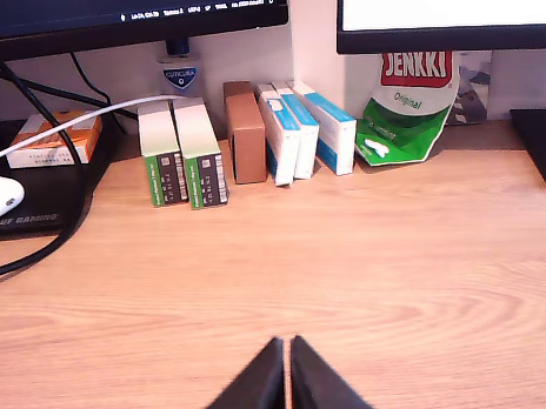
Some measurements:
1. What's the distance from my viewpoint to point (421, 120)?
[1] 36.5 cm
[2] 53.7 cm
[2] 53.7 cm
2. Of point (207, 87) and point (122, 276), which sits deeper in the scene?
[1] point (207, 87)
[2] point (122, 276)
[1] point (207, 87)
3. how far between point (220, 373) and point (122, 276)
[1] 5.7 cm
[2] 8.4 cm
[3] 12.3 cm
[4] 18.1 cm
[3] 12.3 cm
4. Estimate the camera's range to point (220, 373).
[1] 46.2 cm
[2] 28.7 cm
[2] 28.7 cm
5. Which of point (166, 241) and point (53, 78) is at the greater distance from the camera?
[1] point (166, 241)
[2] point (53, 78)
[2] point (53, 78)
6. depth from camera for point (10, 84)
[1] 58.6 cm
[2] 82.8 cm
[1] 58.6 cm
